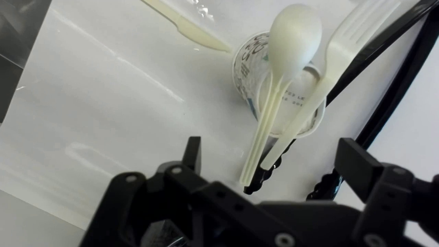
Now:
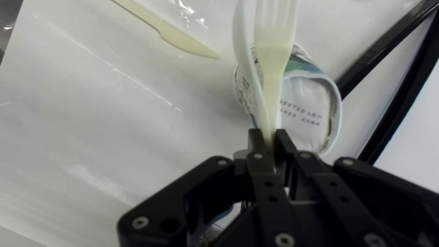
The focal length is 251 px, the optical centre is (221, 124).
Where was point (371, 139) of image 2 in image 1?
[365, 129]
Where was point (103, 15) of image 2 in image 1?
[126, 10]
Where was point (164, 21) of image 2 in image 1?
[181, 16]
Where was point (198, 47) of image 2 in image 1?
[212, 41]
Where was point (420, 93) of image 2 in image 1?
[410, 87]
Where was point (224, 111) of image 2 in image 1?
[233, 100]
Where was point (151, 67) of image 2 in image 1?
[168, 58]
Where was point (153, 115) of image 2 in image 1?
[169, 101]
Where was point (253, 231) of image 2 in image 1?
on the gripper
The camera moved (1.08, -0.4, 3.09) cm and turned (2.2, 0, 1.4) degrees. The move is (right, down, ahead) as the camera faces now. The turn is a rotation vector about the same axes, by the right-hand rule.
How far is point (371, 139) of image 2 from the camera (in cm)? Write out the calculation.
Same point in image 1: (365, 129)
Lens distortion: small
Corrected for the turn = (365, 129) rotated by (-2.2, 0, -1.4) degrees = (365, 135)
Disparity in x = 365 - 371 = -6 px, too small to triangulate
Depth ≈ 29.3 cm
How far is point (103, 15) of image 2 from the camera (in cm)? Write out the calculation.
Same point in image 1: (126, 10)
Lens distortion: small
Corrected for the turn = (126, 10) rotated by (-2.2, 0, -1.4) degrees = (125, 24)
Disparity in x = 125 - 103 = 22 px
Pixels from centre = 125 - 221 = -96 px
Depth = (focal length × move right - pixels from centre × move ahead) / disparity = (251 × 1.08 - (-96) × 3.09) / 22 = (271.08 - (-296.64)) / 22 = 567.72 / 22 = 25.8 cm
